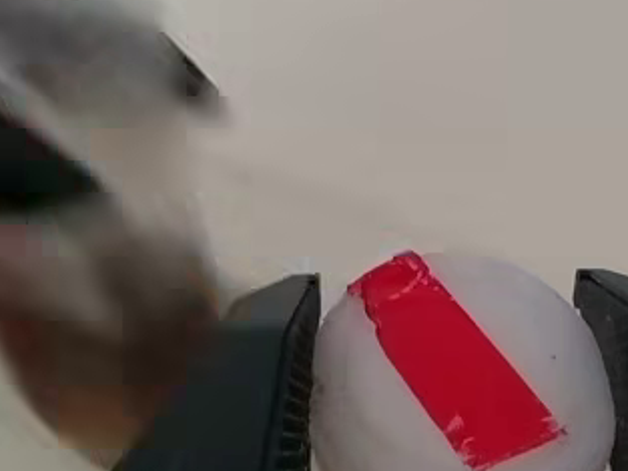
i need the depth for the red strip at (462, 425)
Answer in a sentence.
=> The depth of the red strip at (462, 425) is 7.7 cm.
Which of pixel (392, 273) and pixel (43, 443) is the camera farther from? Answer in a sentence.
=> Given pixel (392, 273) and pixel (43, 443), the farther one from the lens is pixel (43, 443).
How far is it from pixel (536, 395) over to pixel (466, 323)? Answer in a sentence.
=> Pixel (536, 395) and pixel (466, 323) sit about 1.0 cm from each other.
